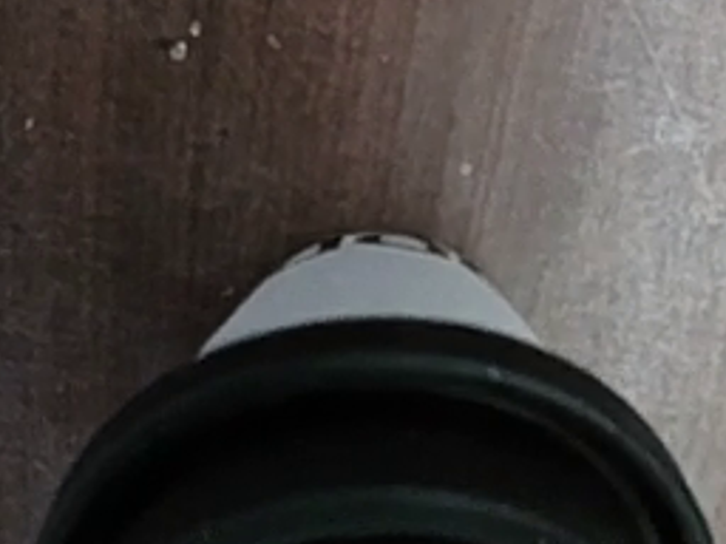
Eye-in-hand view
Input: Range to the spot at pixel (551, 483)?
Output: 3.8 in or so.
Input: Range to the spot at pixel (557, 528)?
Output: 3.6 in or so.
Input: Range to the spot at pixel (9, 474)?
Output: 9.2 in or so.
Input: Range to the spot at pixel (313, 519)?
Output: 3.6 in or so.
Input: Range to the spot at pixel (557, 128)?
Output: 8.2 in or so.
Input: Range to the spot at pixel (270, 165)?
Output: 8.3 in or so.
